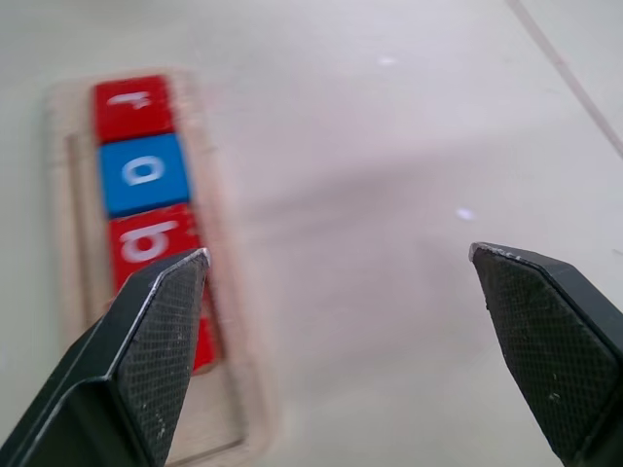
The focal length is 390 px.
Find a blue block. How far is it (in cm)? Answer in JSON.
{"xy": [141, 169], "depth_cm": 15.0}
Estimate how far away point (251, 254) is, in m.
0.148
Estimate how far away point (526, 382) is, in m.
0.077
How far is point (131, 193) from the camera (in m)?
0.145
